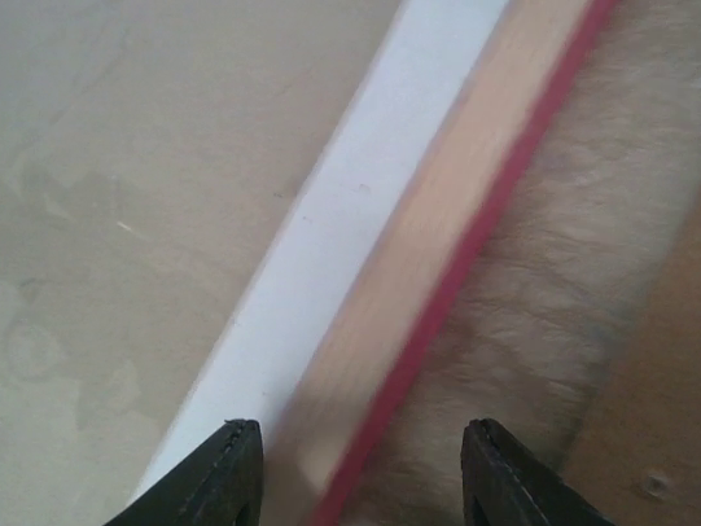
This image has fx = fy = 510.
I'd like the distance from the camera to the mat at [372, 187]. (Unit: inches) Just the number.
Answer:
4.6
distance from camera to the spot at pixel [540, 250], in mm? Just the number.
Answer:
108
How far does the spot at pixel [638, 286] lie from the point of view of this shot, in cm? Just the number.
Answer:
9.9
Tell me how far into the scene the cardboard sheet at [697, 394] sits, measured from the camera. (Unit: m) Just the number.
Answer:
0.090
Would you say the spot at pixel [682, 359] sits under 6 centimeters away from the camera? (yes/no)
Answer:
No.
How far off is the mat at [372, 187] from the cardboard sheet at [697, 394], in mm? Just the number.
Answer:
77
